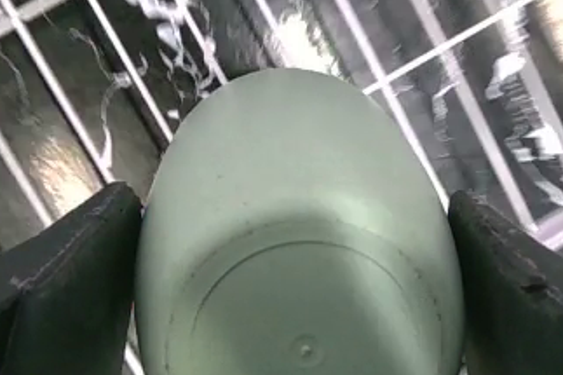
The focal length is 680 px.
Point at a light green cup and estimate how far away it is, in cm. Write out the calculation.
Location: (298, 299)
Endpoints: (138, 279), (459, 279)
Span in the image = 459 − 138 = 321 px
True span ≈ 5.4 cm
Depth = focal length × true span / span in the image = 680 × 5.4 / 321 = 11.4 cm
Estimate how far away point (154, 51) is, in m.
0.286
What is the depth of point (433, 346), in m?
0.111
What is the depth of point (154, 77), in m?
0.287
